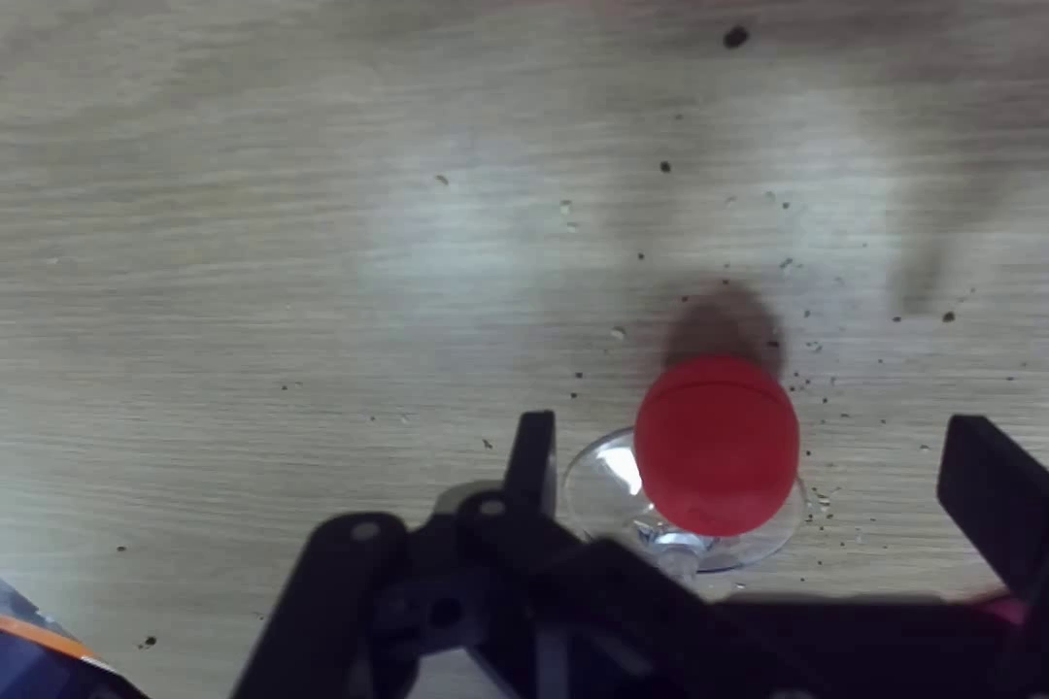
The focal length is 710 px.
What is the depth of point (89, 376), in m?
0.222
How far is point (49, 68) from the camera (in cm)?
15.2
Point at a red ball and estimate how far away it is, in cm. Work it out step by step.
Location: (719, 420)
Edge pixels: (716, 356), (716, 535)
Span in pixels = 535 - 356 = 179 px
Actual span ≈ 4.3 cm
Distance = focal length × actual span / span in pixels = 710 × 4.3 / 179 = 17.1 cm
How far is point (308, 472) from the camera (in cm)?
24.5
